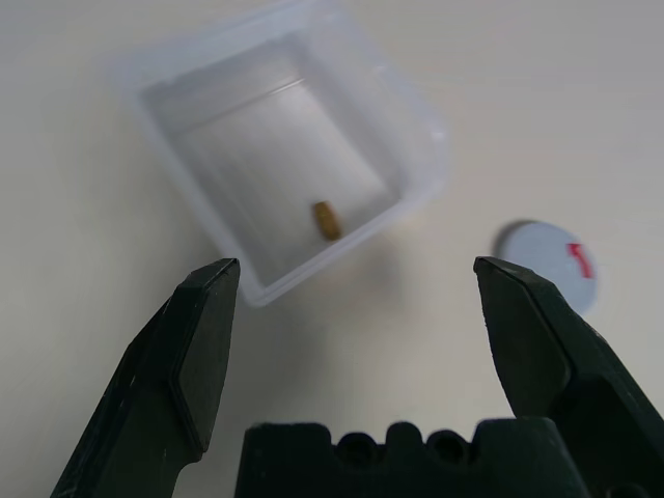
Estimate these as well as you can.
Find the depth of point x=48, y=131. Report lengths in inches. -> 8.3 in
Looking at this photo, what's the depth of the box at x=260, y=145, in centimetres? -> 21.5 cm
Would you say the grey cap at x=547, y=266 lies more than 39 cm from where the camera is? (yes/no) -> no
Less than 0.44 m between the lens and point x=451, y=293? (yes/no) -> yes
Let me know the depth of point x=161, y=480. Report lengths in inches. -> 3.1 in
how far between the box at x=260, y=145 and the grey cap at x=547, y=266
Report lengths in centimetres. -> 16.7 cm
